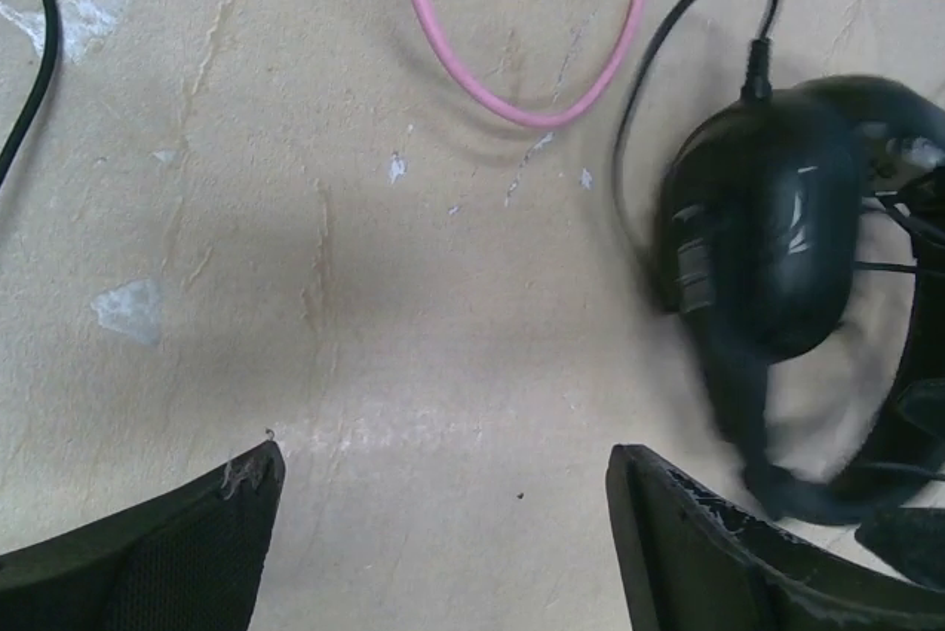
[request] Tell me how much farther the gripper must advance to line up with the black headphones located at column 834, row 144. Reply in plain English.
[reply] The forward offset of the black headphones located at column 834, row 144 from the gripper's fingertips along the gripper's axis is 3.7 inches.
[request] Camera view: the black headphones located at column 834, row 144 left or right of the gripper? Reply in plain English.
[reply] Relative to the gripper, the black headphones located at column 834, row 144 is on the right.
